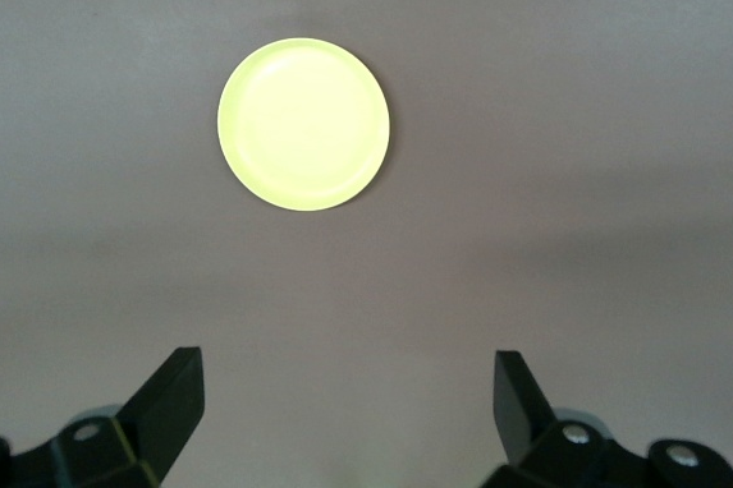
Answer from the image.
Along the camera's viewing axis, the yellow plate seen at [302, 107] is 54.2cm out.
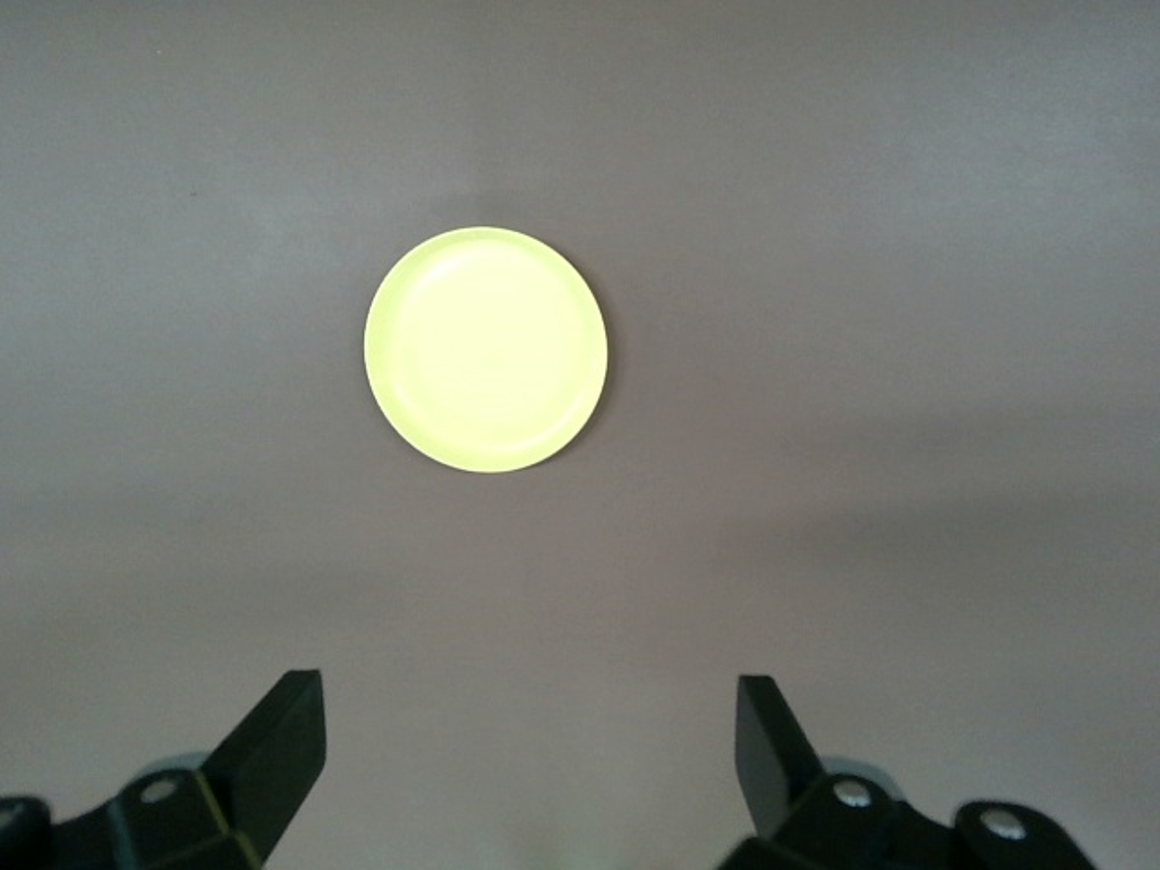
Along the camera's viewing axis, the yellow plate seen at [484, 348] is 54.6cm out.
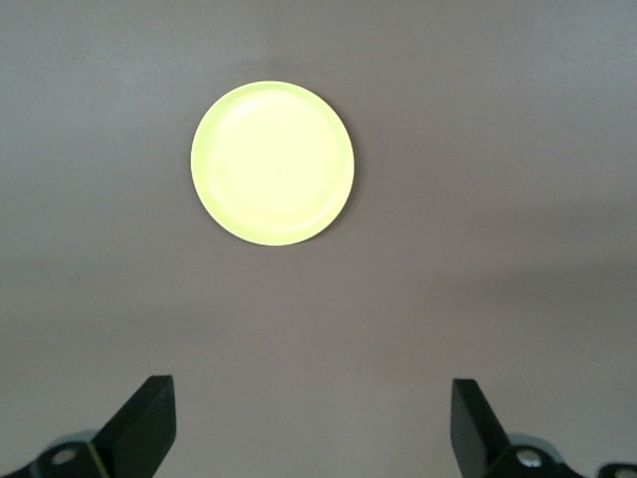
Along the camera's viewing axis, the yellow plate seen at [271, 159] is 54.5cm out.
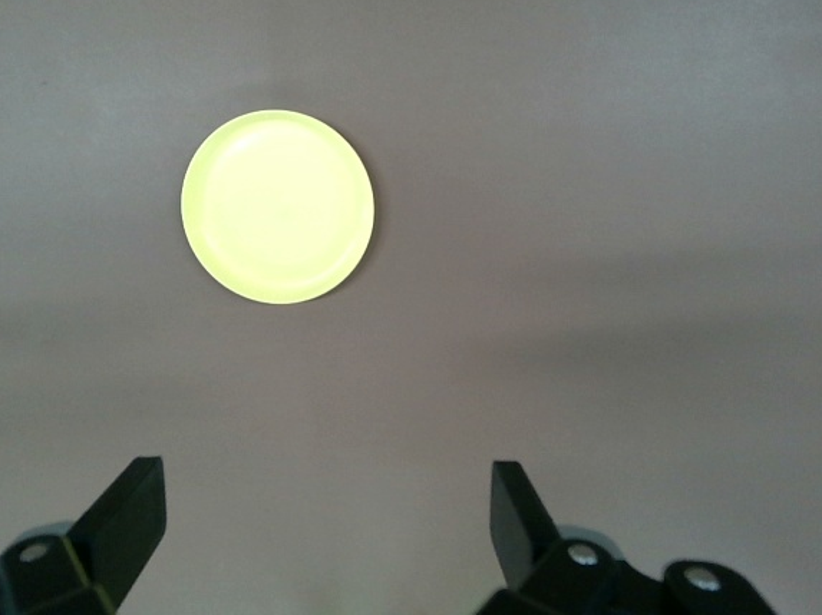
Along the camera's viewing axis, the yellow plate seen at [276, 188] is 54.2cm out.
